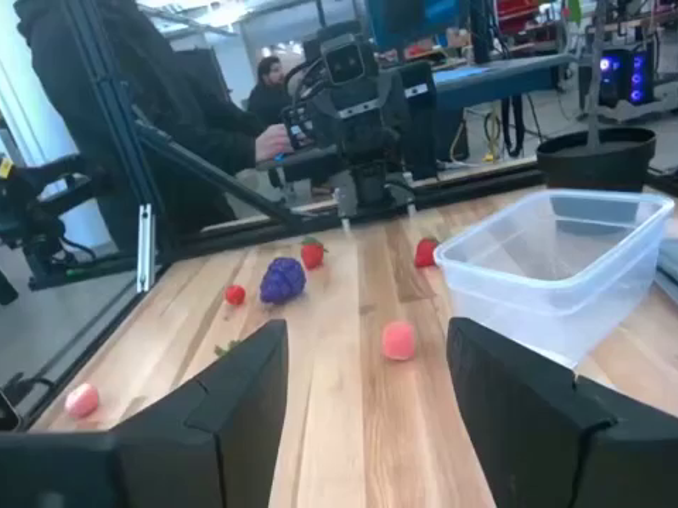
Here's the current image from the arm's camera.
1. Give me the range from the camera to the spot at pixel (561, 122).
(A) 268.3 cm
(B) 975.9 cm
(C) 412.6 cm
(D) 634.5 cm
(C)
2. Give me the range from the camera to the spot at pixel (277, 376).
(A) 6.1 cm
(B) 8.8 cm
(B)
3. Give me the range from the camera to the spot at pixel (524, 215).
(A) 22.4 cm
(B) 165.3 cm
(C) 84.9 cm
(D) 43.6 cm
(D)
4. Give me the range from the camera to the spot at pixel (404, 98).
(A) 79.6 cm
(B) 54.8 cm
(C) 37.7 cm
(B)
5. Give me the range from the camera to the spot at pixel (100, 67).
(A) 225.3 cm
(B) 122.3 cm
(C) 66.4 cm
(C)
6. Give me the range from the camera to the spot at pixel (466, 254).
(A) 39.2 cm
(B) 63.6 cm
(A)
